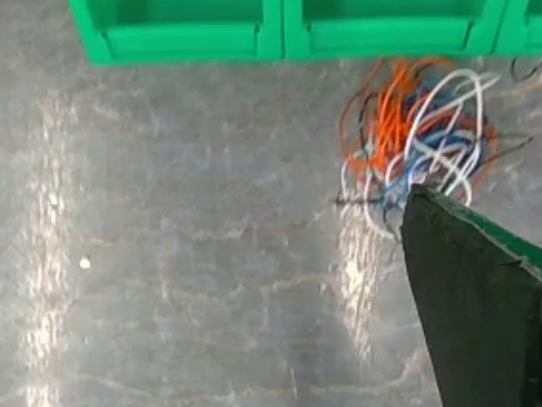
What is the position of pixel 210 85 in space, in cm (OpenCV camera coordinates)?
(-3.9, -7.7, 48.0)

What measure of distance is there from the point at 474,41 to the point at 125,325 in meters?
0.285

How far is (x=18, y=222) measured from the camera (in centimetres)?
49.6

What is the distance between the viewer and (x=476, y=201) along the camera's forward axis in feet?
1.586

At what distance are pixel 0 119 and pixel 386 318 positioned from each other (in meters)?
0.285

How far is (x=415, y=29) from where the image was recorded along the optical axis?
429 millimetres

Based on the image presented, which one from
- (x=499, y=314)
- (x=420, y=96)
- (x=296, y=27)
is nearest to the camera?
(x=499, y=314)

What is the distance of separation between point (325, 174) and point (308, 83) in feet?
0.196

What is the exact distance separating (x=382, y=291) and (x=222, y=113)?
15.3 cm

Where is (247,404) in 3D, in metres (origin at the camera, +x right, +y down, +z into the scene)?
(-0.017, 0.130, 0.506)

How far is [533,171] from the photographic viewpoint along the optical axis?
1.577 ft

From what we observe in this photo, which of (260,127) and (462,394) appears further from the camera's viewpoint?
(260,127)

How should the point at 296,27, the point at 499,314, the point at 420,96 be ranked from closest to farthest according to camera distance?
1. the point at 499,314
2. the point at 296,27
3. the point at 420,96

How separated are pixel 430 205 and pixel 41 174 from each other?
1.301 ft

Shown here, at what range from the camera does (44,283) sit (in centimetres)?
50.0

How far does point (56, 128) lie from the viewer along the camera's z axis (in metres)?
0.487

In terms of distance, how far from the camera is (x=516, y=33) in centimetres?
42.4

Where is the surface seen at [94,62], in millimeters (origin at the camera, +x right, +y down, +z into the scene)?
(-109, -87, 450)

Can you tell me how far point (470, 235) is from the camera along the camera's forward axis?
121mm

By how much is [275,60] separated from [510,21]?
0.468 feet

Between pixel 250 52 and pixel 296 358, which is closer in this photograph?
pixel 250 52

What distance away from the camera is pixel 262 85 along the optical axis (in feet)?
1.570
